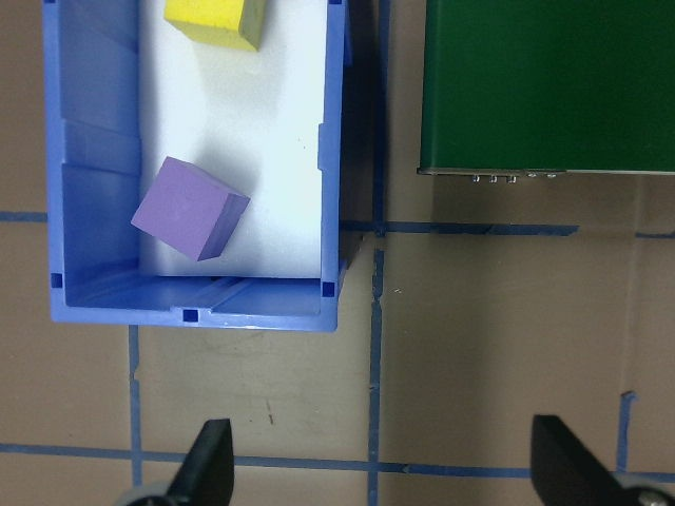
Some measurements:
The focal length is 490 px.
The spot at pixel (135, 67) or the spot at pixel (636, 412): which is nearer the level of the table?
It's the spot at pixel (636, 412).
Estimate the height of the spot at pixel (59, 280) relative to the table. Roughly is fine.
It's 137 mm up.
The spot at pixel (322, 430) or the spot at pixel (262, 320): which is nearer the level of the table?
The spot at pixel (322, 430) is lower.
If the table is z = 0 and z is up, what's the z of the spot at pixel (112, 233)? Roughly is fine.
It's 76 mm up.
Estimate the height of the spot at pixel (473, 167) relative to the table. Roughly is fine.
Its height is 69 mm.
